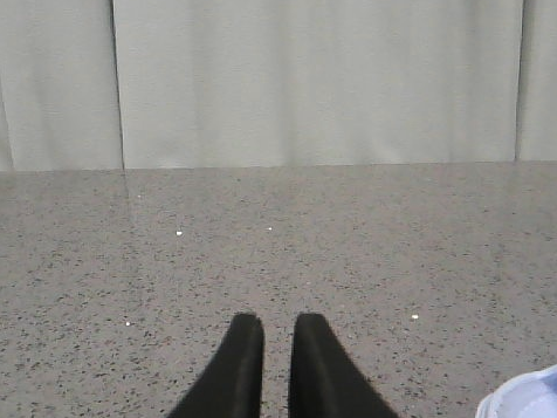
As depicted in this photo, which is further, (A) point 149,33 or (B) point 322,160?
(B) point 322,160

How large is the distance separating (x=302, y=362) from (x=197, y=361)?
0.217 m

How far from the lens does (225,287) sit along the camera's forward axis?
0.376 metres

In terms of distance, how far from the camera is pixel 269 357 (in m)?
0.302

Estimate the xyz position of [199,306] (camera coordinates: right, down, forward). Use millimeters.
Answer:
(-48, 59, 354)

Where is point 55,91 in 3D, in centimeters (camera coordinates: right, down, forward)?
(-23.1, -12.1, 59.7)

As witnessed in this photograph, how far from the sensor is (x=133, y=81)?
593mm

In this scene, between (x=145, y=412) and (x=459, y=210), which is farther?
(x=459, y=210)

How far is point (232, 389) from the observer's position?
0.276 feet

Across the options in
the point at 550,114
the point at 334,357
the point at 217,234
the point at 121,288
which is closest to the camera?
the point at 334,357

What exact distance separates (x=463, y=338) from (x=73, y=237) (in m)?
0.303

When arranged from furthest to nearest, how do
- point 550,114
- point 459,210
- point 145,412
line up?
point 550,114, point 459,210, point 145,412

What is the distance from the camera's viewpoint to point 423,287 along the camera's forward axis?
14.66 inches

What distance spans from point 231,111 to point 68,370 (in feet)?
1.218

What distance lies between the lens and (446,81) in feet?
2.022

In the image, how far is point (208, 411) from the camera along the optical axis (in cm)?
7.9

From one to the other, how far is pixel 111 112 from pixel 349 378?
0.565 metres

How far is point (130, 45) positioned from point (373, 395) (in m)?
0.556

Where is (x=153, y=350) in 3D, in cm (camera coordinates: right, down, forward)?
(-6.6, 7.5, 31.0)

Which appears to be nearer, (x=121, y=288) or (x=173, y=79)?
(x=121, y=288)

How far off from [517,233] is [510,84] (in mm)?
230

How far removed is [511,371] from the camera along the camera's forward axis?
0.946 ft

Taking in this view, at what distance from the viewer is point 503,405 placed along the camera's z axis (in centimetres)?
23.1
